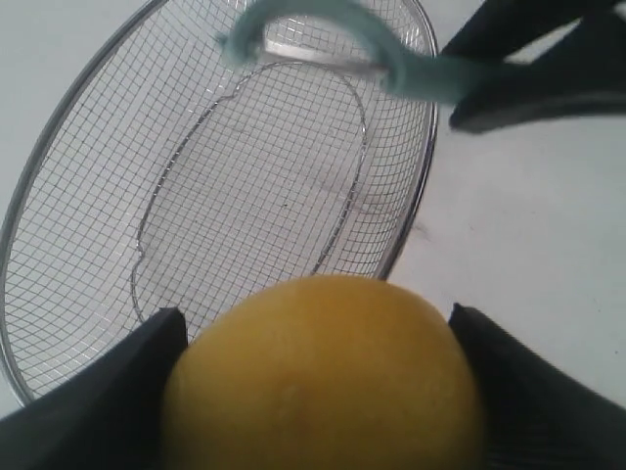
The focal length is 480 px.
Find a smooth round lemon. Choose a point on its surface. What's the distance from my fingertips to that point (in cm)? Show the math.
Where the fingertips would meet: at (318, 341), depth: about 12.0 cm
Smooth round lemon: at (329, 372), depth: about 8.0 cm
Forward = object depth - fingertip depth = 8.0 - 12.0 = -4.0 cm
Right of the fingertips: about 0.1 cm
Down from the fingertips: about -0.6 cm
Total distance = sqrt(forward^2 + right^2 + down^2) = sqrt((-4.0)^2 + 0.1^2 + (-0.6)^2) = 4.0 cm
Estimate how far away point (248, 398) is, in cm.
8.0
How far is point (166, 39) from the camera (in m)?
0.312
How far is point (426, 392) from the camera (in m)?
0.080
